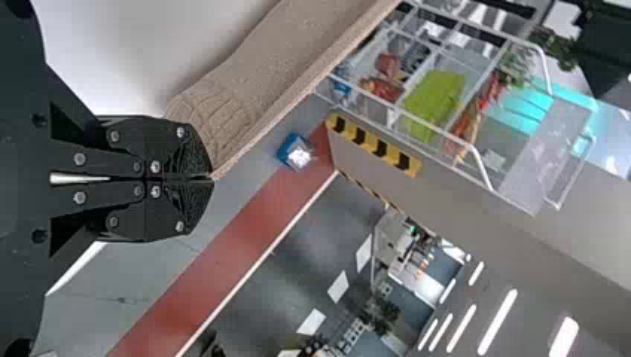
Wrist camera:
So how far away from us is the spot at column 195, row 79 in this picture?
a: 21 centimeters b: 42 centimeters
b

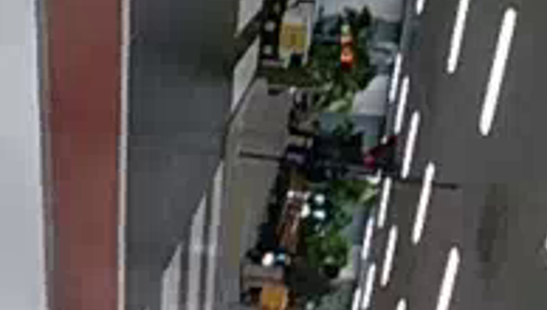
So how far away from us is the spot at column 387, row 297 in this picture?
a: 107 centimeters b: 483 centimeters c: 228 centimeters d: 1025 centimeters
d

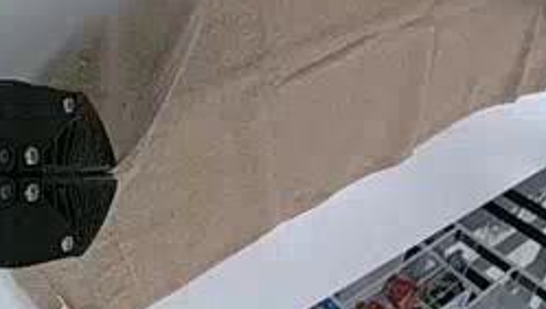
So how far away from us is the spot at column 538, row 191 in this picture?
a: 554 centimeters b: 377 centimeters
b

